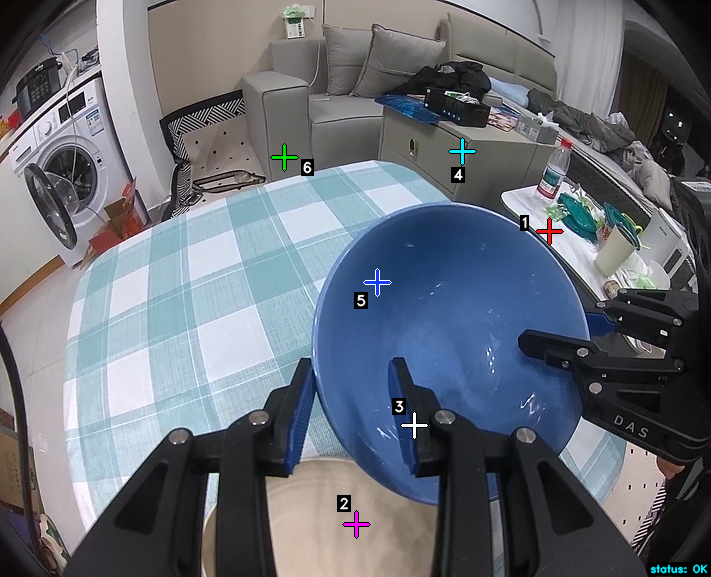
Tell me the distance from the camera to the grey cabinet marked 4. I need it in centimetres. 60.0 cm
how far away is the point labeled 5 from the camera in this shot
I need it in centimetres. 17.1 cm
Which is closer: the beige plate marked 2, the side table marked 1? the beige plate
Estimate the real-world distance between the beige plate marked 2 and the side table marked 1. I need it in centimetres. 74.2 cm
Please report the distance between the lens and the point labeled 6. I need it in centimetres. 99.4 cm
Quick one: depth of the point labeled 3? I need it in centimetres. 7.8 cm
